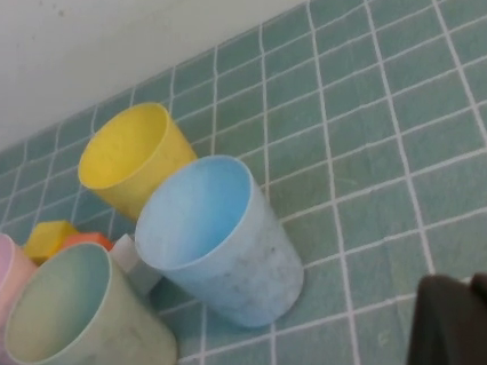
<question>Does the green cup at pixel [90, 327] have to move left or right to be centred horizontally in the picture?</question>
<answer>Right.</answer>
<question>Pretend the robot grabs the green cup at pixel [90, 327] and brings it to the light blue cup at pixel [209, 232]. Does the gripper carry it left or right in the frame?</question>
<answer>Right.</answer>
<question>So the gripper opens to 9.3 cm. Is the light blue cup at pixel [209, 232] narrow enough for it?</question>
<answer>Yes.</answer>
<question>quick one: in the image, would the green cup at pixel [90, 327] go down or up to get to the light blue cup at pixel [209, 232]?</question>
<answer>Up.</answer>
